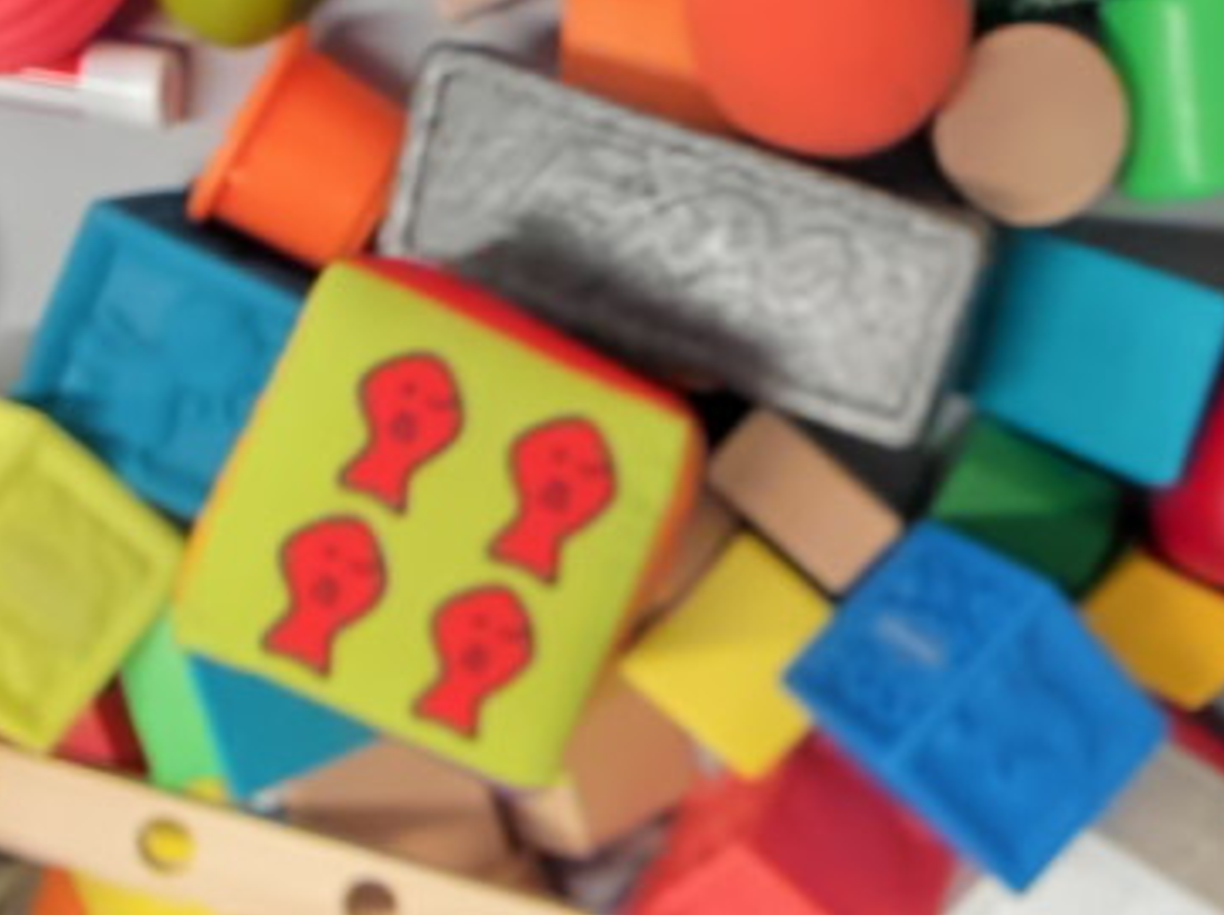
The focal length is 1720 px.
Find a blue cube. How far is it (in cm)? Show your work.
Location: (957, 672)
Opposite edges: (859, 590), (1106, 807)
Size in the image = √((1106 − 859)² + (807 − 590)²) = 329 px
Real size ≈ 7.5 cm
Distance from the camera = focal length × real size ÷ size in the image = 1720 × 7.5 ÷ 329 = 39.2 cm
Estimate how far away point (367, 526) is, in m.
0.317
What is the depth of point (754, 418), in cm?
39.1
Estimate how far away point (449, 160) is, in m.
0.371
